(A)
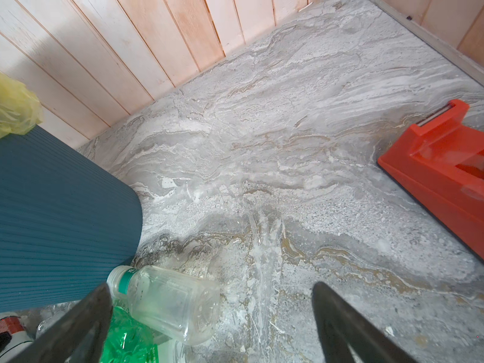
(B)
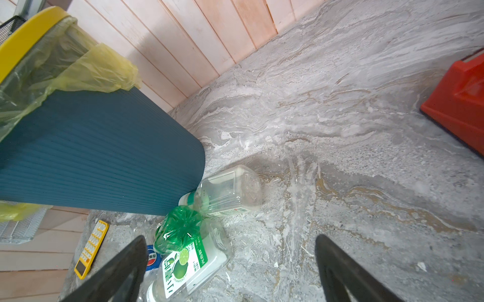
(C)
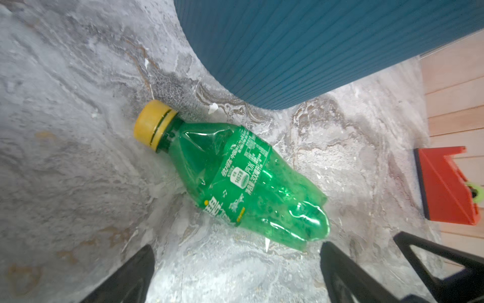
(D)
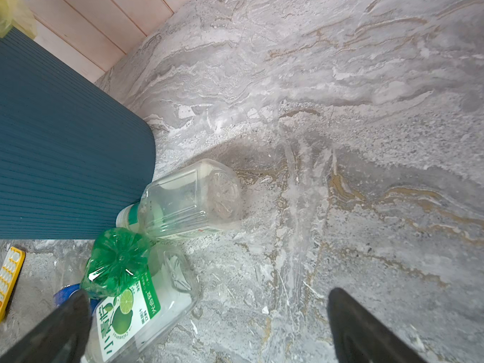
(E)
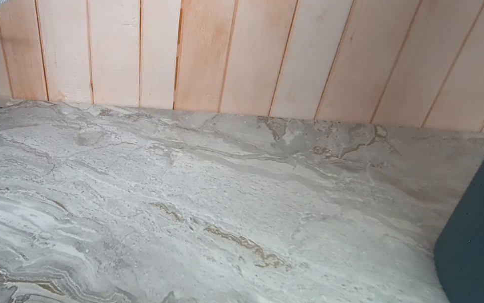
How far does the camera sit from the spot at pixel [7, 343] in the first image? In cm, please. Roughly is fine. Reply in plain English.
The scene depth at the spot at pixel [7, 343] in the first image is 25 centimeters.
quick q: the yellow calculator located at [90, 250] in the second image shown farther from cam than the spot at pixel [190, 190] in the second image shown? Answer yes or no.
yes
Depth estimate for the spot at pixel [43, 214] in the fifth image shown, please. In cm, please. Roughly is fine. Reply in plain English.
Looking through the camera, the spot at pixel [43, 214] in the fifth image shown is about 25 centimeters away.
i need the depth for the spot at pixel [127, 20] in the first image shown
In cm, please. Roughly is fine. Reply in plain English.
The spot at pixel [127, 20] in the first image shown is at a depth of 35 centimeters.
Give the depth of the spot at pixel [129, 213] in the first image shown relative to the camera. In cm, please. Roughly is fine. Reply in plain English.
The image puts the spot at pixel [129, 213] in the first image shown at a depth of 31 centimeters.
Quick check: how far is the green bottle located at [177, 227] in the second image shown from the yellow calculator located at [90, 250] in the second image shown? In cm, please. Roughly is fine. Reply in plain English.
A straight line from the green bottle located at [177, 227] in the second image shown to the yellow calculator located at [90, 250] in the second image shown would be 48 centimeters long.
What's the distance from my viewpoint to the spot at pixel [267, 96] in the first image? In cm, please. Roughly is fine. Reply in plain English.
The camera's distance to the spot at pixel [267, 96] in the first image comes out to 36 centimeters.
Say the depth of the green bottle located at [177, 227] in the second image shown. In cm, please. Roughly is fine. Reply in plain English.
The distance from the camera to the green bottle located at [177, 227] in the second image shown is 24 centimeters.
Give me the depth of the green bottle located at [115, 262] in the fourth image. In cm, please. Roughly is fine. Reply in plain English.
The green bottle located at [115, 262] in the fourth image appears at a camera distance of 21 centimeters.
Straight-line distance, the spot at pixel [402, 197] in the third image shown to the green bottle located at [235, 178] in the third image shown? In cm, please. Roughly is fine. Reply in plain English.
The segment joining the spot at pixel [402, 197] in the third image shown and the green bottle located at [235, 178] in the third image shown has a length of 40 centimeters.
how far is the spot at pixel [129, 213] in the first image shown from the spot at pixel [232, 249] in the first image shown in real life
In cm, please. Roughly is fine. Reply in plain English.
In the real scene, the spot at pixel [232, 249] in the first image shown and the spot at pixel [129, 213] in the first image shown are separated by 17 centimeters, point to point.
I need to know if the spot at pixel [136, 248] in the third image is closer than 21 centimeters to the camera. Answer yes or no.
yes
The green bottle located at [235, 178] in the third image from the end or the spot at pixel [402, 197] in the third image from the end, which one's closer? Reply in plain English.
The spot at pixel [402, 197] in the third image from the end and the green bottle located at [235, 178] in the third image from the end differ in depth, and the closer of them is the green bottle located at [235, 178] in the third image from the end.
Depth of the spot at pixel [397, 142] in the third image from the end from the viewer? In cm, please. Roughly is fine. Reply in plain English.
Judging by eye, the spot at pixel [397, 142] in the third image from the end is 36 centimeters from the camera.
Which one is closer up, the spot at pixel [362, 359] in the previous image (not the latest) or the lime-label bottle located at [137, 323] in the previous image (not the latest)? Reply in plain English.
Comparing the spot at pixel [362, 359] in the previous image (not the latest) with the lime-label bottle located at [137, 323] in the previous image (not the latest), the nearer to the camera is the spot at pixel [362, 359] in the previous image (not the latest).
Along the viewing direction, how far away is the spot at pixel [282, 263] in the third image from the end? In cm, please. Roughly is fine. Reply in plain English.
Along the camera's viewing axis, the spot at pixel [282, 263] in the third image from the end is 18 centimeters out.
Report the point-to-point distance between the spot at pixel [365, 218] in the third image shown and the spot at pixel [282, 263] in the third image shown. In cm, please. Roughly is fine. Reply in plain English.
The spot at pixel [365, 218] in the third image shown and the spot at pixel [282, 263] in the third image shown are 17 centimeters apart.
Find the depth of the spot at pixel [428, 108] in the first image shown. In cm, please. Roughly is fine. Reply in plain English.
The camera is separated from the spot at pixel [428, 108] in the first image shown by 28 centimeters.
